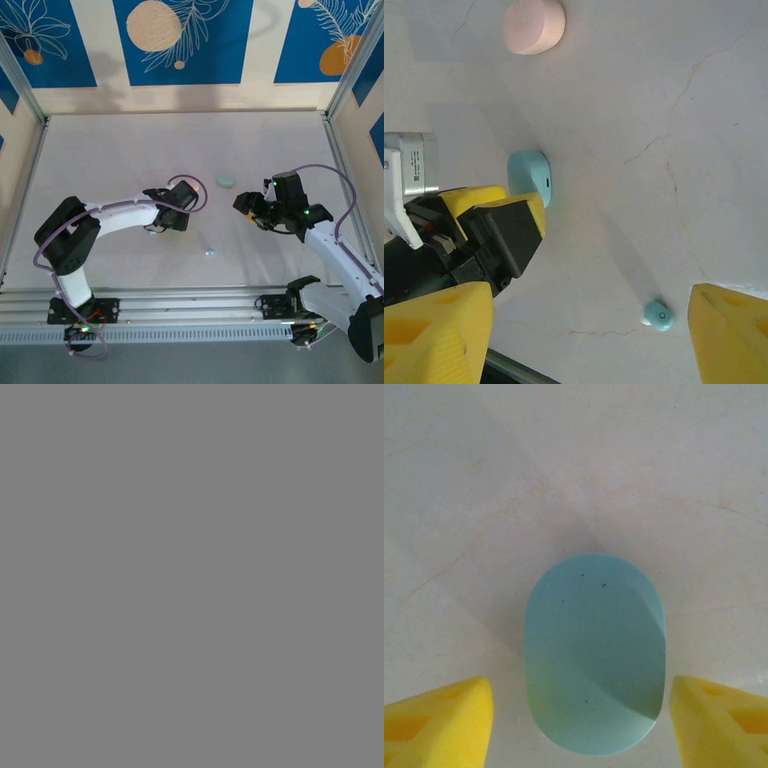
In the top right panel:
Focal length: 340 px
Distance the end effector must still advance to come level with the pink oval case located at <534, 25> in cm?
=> 20.8 cm.
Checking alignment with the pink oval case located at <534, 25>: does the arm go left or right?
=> Should be left.
